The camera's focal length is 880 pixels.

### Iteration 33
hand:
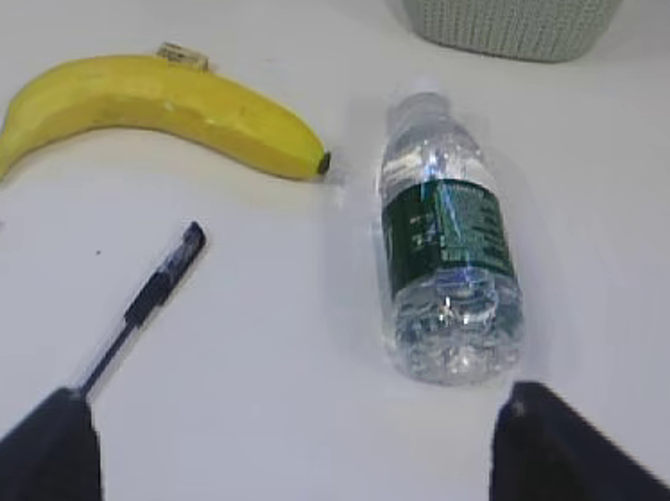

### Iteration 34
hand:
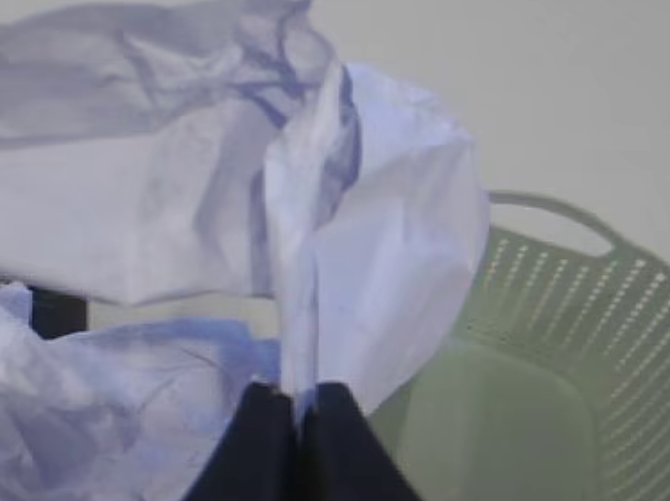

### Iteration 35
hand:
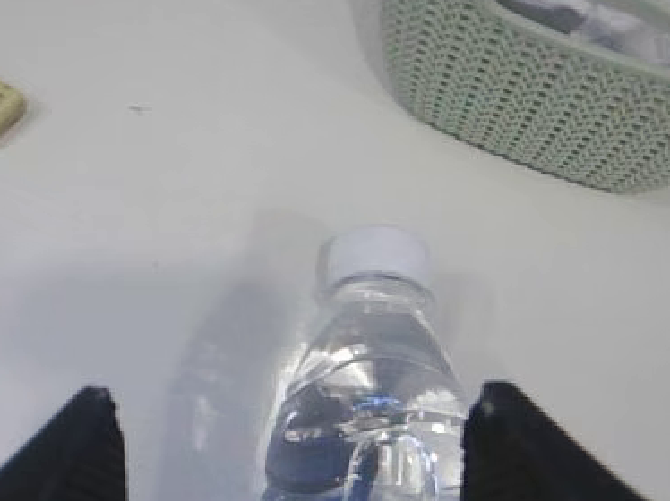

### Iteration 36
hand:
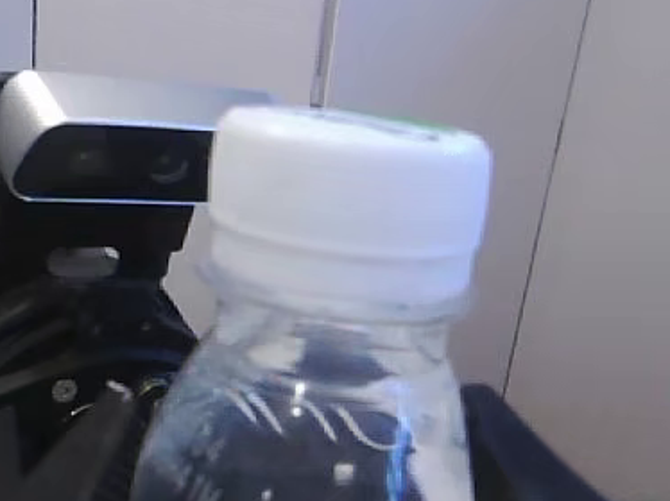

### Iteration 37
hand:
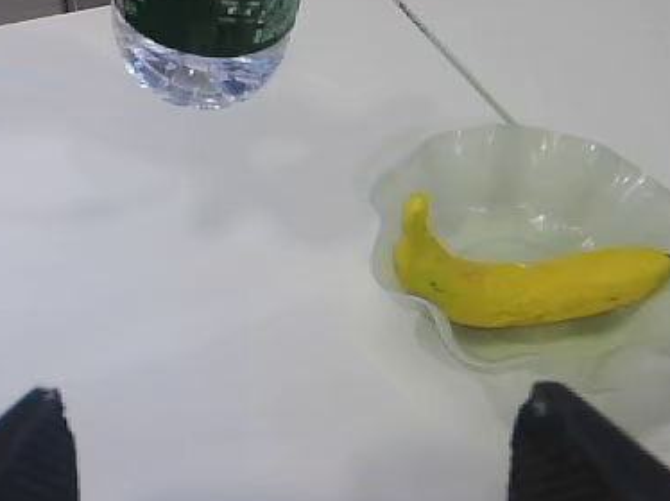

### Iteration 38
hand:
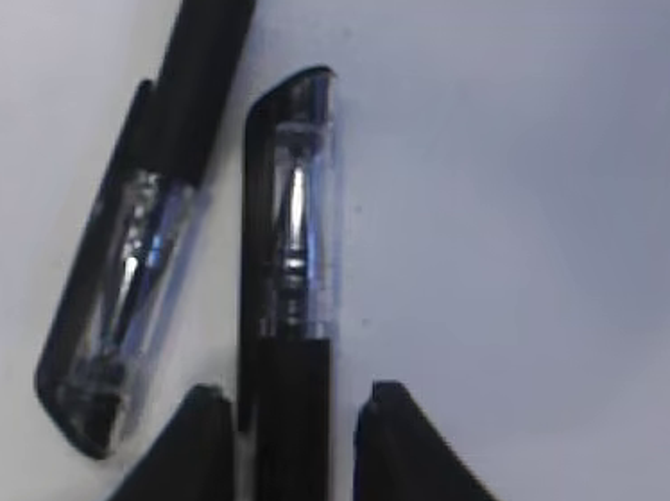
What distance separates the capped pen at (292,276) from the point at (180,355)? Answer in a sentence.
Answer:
It comes to 0.8 inches.
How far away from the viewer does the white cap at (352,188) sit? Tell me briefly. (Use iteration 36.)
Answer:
Roughly 3.7 inches from the viewpoint.
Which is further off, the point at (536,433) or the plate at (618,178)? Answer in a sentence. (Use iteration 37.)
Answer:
I'd go with the plate at (618,178).
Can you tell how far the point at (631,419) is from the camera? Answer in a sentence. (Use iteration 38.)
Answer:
I'd say 5.3 inches.
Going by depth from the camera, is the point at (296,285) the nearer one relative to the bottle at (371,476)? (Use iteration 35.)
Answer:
No.
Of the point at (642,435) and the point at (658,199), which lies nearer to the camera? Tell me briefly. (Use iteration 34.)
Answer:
Closer: the point at (642,435)
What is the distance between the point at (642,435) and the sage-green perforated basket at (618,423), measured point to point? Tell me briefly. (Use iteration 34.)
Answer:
Around 0.9 inches, point to point.
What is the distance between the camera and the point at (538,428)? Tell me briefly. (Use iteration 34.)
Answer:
Looks like 18.4 inches.
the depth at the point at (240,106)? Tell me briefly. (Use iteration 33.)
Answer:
About 19.3 inches.
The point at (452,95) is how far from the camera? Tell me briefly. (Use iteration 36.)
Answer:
Around 51.6 inches.
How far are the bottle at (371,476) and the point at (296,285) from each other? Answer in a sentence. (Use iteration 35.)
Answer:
The distance is about 3.8 inches.
